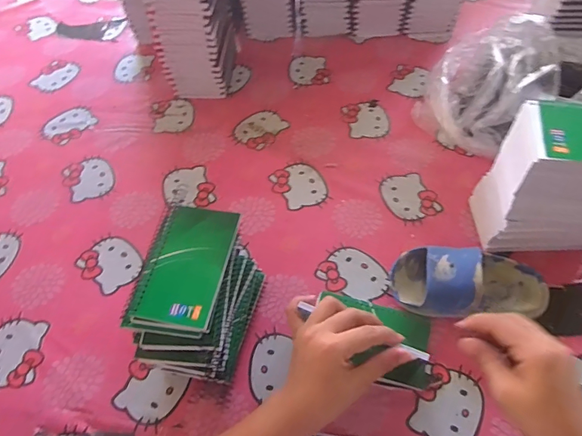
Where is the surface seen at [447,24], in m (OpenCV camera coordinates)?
(0.286, -0.353, 0.751)

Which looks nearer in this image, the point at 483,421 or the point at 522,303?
the point at 483,421

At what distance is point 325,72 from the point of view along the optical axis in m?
0.74

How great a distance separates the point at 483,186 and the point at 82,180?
57.6cm

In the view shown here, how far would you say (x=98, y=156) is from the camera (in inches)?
26.10

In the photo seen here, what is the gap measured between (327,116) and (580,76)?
0.38 meters

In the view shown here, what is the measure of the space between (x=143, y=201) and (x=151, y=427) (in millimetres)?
301

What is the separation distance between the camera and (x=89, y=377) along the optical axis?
480mm

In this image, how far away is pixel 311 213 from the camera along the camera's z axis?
0.58 m

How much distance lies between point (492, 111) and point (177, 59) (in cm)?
47.8

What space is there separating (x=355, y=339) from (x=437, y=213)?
27.4 centimetres

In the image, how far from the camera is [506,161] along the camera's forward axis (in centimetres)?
48.0

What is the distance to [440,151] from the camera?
2.064 ft

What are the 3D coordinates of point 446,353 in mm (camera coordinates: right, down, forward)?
(176, 154, 472)

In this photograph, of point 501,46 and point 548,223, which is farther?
point 501,46

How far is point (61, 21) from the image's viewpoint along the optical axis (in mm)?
861

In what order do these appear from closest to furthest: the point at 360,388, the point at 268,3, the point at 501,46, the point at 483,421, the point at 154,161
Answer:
the point at 360,388
the point at 483,421
the point at 501,46
the point at 154,161
the point at 268,3

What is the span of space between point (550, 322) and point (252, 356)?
1.156 ft

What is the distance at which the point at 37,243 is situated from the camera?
1.895 feet

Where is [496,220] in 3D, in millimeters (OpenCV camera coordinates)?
(247, 3, 497)

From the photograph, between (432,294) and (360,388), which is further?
(432,294)

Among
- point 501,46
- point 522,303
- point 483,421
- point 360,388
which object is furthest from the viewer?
point 501,46

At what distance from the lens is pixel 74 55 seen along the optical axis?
806 mm
